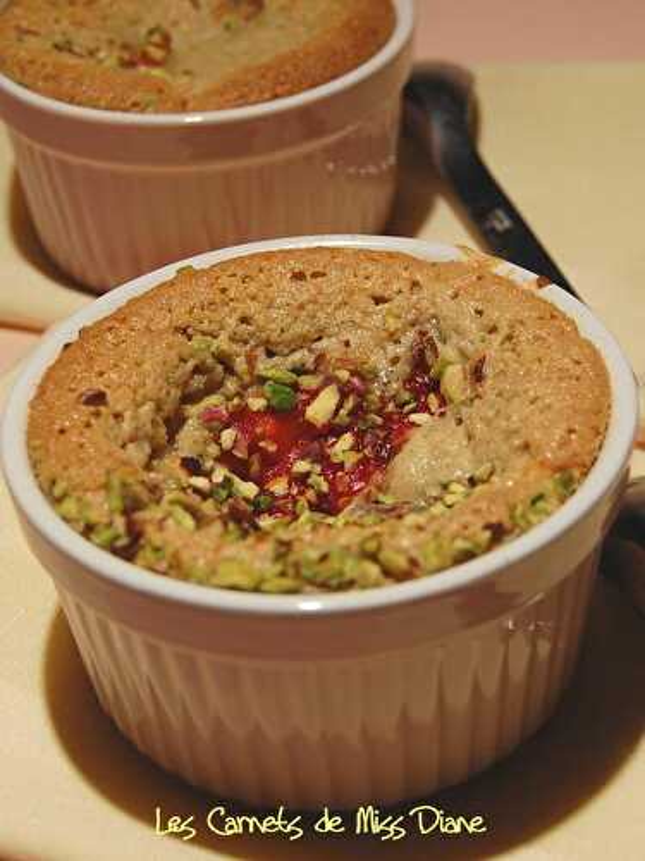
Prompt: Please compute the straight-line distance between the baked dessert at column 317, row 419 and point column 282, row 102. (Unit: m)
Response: 0.087

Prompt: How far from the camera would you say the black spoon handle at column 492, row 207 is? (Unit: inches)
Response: 15.2

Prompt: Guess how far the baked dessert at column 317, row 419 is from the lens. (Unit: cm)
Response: 28.5

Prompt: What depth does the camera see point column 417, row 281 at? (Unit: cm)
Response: 29.3

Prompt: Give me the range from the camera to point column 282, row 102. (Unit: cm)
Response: 35.1

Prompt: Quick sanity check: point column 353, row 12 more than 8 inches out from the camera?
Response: yep

